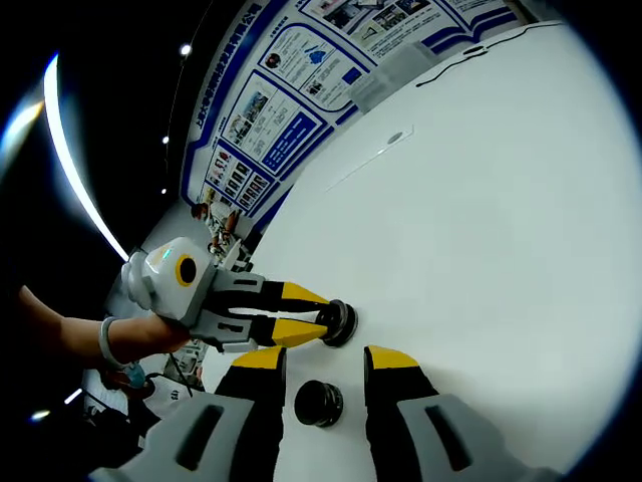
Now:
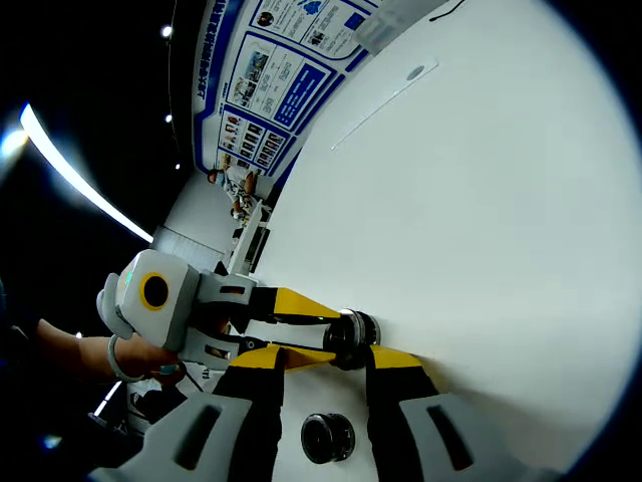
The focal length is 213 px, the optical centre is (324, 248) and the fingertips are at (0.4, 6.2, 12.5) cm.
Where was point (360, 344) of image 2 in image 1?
[343, 326]
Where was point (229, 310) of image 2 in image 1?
[241, 298]
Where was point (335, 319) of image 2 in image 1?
[326, 305]
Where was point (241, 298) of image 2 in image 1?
[253, 288]
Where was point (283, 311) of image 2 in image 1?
[289, 297]
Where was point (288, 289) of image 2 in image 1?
[292, 283]
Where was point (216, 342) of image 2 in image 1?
[229, 320]
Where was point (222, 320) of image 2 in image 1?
[234, 305]
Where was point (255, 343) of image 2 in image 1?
[266, 320]
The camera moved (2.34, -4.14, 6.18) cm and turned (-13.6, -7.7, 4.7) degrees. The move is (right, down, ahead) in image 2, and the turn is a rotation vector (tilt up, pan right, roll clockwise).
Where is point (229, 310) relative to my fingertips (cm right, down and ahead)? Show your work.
Same point in image 1: (241, 298)
Lens distortion: small
With the camera's turn undone = (241, 298) rotated by (13.6, 7.7, -4.7) degrees = (276, 251)
Parallax in y = 251 − 310 = -59 px
Pixels from centre = 251 − 248 = 3 px
Depth = (focal length × move down − pixels from centre × move ahead) ÷ parallax = (213 × (-4.14) − 3 × 6.18) ÷ (-59) = (-881.82 − 18.54) ÷ (-59) = -900.36 ÷ (-59) = 15.3 cm
Right of the camera ≈ -7.7 cm
Down from the camera ≈ 5.0 cm
From the fingertips = (right, down, depth) − fingertips = (-7.7, 5.0, 15.3) − (0.4, 6.2, 12.5) = (-8.1, -1.2, 2.8) cm
Between the fingers? no
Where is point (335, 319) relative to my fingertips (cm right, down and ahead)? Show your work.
Same point in image 1: (326, 305)
Lens distortion: small
With the camera's turn undone = (326, 305) rotated by (13.6, 7.7, -4.7) degrees = (357, 252)
Parallax in y = 252 − 319 = -67 px
Pixels from centre = 252 − 248 = 4 px
Depth = (focal length × move down − pixels from centre × move ahead) ÷ parallax = (213 × (-4.14) − 4 × 6.18) ÷ (-67) = (-881.82 − 24.72) ÷ (-67) = -906.54 ÷ (-67) = 13.5 cm
Right of the camera ≈ 0.7 cm
Down from the camera ≈ 4.7 cm
From the fingertips = (right, down, depth) − fingertips = (0.7, 4.7, 13.5) − (0.4, 6.2, 12.5) = (0.3, -1.5, 1.0) cm
Between the fingers? maybe
